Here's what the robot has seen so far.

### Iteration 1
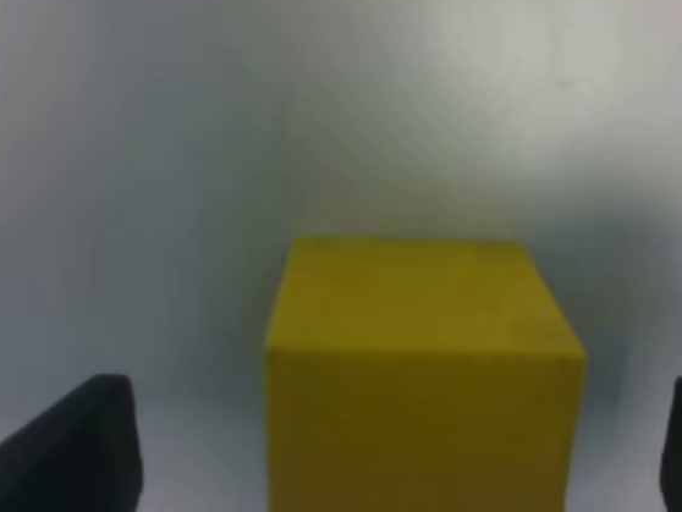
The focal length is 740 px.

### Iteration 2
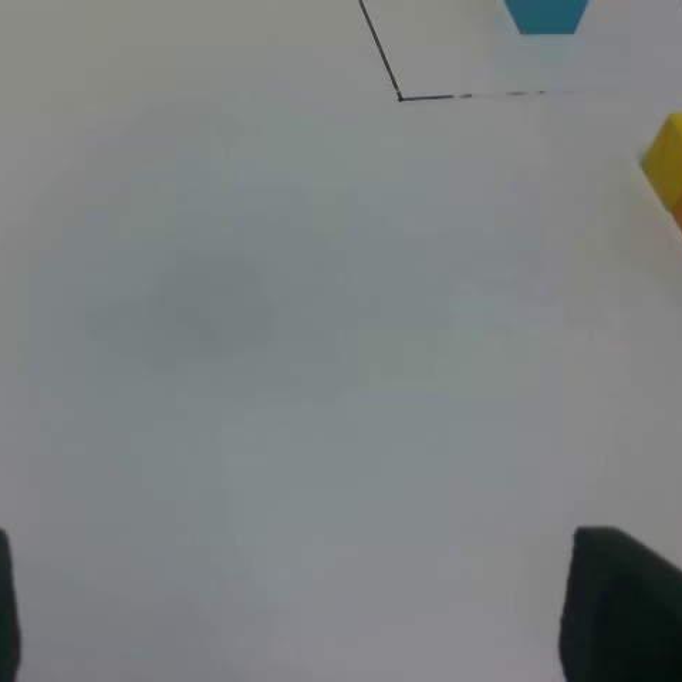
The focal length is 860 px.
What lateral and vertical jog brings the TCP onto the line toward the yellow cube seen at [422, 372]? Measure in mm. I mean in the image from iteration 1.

1 mm to the right; 21 mm up

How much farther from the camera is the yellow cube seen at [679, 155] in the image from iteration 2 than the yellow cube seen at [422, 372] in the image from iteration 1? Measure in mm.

377 mm

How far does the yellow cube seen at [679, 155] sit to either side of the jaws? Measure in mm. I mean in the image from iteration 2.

219 mm to the right

